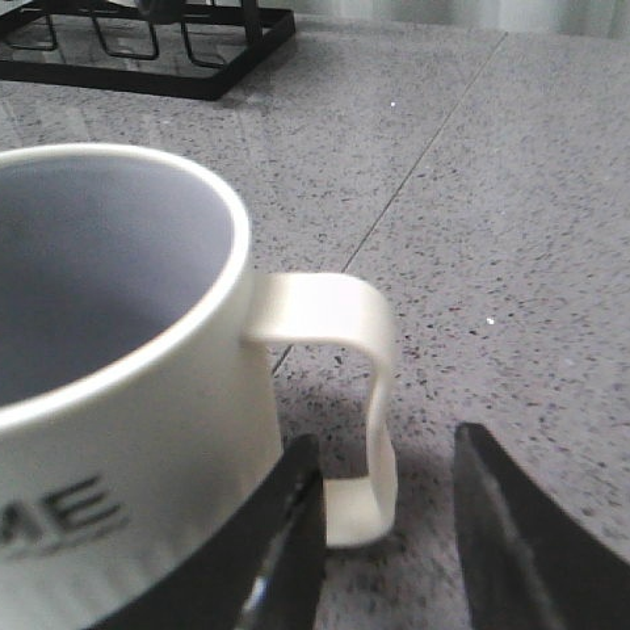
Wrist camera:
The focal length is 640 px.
Input: Can you tell me the distance from the gripper's fingers to the cup at (96, 416) in inches?
Output: The gap between the jaw tips and the cup at (96, 416) is about 2.1 inches.
